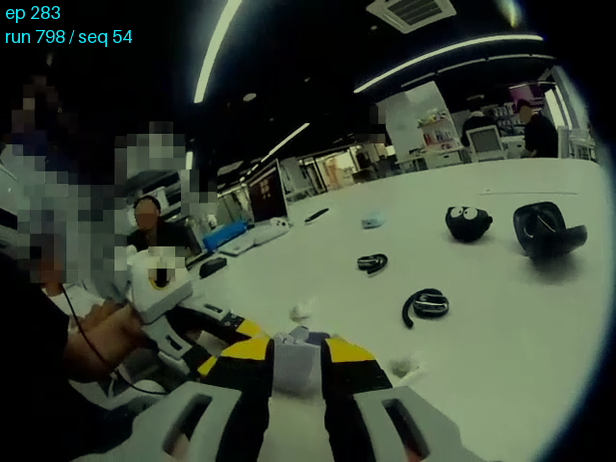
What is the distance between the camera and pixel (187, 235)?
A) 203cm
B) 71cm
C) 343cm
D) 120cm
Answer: D) 120cm
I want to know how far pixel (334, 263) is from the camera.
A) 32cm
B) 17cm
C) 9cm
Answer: A) 32cm
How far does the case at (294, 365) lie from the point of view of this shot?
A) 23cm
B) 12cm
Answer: B) 12cm
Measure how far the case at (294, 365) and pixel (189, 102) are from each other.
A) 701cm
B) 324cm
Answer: B) 324cm
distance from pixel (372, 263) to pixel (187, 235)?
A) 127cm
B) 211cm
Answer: A) 127cm
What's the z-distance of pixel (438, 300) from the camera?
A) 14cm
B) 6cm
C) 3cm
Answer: A) 14cm
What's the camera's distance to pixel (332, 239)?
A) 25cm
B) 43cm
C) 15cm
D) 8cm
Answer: B) 43cm
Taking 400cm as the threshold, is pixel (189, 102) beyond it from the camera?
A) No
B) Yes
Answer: A) No
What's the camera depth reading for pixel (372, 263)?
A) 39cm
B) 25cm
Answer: B) 25cm
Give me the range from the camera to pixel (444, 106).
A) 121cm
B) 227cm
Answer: B) 227cm
